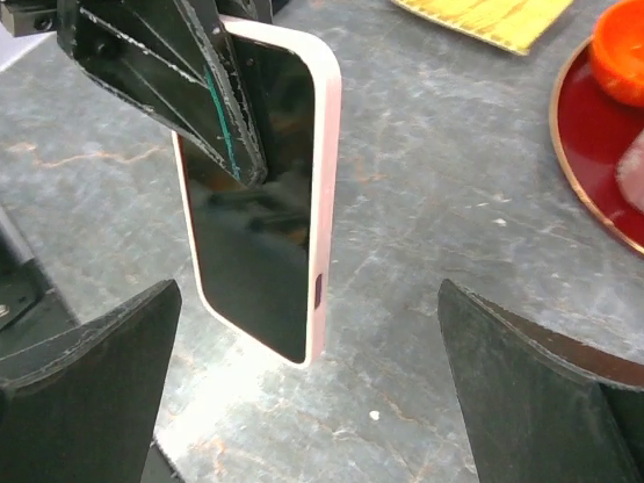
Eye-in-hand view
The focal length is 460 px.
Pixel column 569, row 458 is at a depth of 0.075m.
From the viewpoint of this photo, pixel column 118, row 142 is 0.513m away.
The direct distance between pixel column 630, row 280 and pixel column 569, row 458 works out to 0.376m.
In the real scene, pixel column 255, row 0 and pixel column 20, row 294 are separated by 0.430m, point to point.
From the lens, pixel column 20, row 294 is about 0.447m away.
